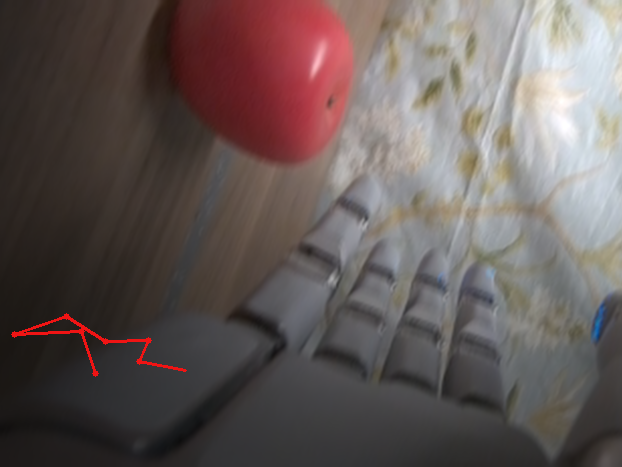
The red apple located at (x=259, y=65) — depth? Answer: about 20.6 cm
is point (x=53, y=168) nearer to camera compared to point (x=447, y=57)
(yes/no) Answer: yes
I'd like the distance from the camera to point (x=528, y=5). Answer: about 51.7 cm
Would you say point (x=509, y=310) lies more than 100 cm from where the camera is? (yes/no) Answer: no
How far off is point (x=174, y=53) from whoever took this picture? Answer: about 22.5 cm
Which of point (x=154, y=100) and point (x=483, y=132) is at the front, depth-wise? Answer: point (x=154, y=100)
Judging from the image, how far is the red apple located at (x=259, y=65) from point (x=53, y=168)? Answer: about 8.1 cm
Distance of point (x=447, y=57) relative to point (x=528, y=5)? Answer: about 11.3 cm
